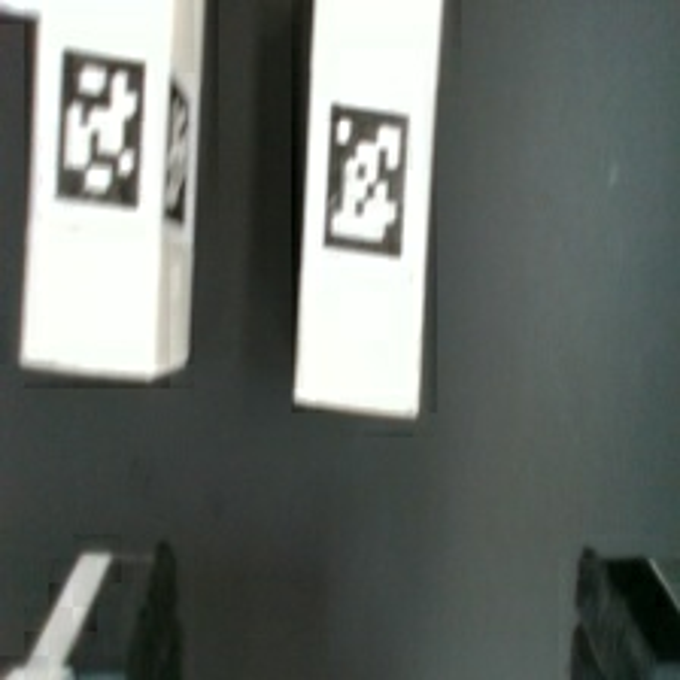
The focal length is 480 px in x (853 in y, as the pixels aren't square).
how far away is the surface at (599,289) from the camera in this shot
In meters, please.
0.153 m
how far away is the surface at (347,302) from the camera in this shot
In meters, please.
0.118 m
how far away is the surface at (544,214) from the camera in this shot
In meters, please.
0.151 m
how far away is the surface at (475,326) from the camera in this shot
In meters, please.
0.150 m
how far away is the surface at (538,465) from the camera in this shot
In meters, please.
0.153 m
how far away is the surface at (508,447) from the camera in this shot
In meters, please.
0.152 m
